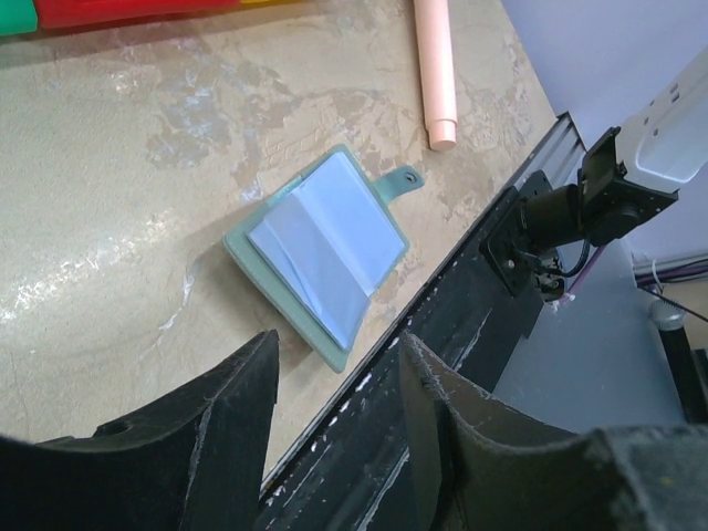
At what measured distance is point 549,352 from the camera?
481 millimetres

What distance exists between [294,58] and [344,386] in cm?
25.0

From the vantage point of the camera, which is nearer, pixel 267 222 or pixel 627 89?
pixel 267 222

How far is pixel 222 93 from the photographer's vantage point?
28.4cm

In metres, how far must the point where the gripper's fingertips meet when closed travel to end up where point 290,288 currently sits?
0.095

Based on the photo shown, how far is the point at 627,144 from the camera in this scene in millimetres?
372

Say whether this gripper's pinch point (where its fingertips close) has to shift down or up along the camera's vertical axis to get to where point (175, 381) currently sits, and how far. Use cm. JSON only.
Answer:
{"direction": "down", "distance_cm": 3.5}

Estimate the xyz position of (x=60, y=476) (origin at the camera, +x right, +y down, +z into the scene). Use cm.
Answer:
(-3.0, 2.1, 4.2)

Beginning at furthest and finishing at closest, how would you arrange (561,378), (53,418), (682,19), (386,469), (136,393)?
1. (682,19)
2. (561,378)
3. (386,469)
4. (136,393)
5. (53,418)

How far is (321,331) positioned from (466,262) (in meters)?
0.215

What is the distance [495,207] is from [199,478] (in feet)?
1.528

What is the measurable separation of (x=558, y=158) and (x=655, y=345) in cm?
36.6

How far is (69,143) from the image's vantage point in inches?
8.57

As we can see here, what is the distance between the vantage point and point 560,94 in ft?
2.211

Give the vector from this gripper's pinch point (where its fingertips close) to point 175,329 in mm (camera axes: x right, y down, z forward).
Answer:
(-92, 8, 84)

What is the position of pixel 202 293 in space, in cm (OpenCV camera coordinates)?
(-9.1, 1.4, 24.7)

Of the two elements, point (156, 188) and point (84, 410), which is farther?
point (156, 188)

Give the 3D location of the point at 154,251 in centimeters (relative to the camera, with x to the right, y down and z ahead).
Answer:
(-11.3, -1.0, 23.4)

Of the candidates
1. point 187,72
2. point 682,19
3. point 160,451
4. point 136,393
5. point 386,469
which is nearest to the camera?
point 160,451

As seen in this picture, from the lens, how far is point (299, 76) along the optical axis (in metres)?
0.332

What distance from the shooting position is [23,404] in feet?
0.607

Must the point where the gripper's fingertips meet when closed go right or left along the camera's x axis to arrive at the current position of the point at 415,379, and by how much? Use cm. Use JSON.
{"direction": "right", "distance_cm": 2.1}

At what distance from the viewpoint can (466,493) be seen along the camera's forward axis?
0.059m

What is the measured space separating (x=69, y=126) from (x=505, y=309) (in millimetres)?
387

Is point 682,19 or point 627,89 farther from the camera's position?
point 627,89

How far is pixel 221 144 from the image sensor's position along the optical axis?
0.902 ft

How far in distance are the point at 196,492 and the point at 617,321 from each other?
2.279 feet
